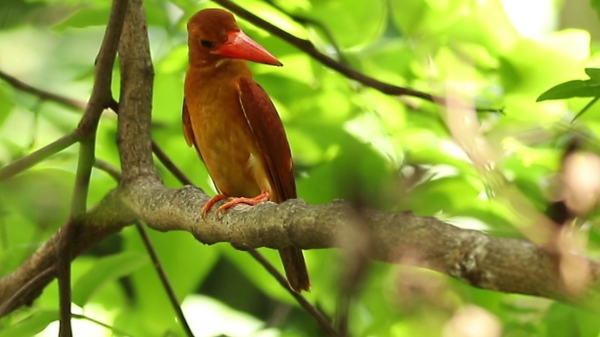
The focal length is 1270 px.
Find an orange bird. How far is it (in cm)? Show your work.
Pixel: (238, 123)
Opposite edges: (200, 12), (293, 289)
Size in pixels = sqrt((293 - 200)^2 + (289 - 12)^2) = 292 px
Physical size ≈ 22.0 cm
Depth = focal length * physical size / size in pixels = 1270 * 22.0 / 292 = 95.7 cm
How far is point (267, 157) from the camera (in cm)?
93.5
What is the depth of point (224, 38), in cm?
91.6
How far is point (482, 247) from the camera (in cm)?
54.9
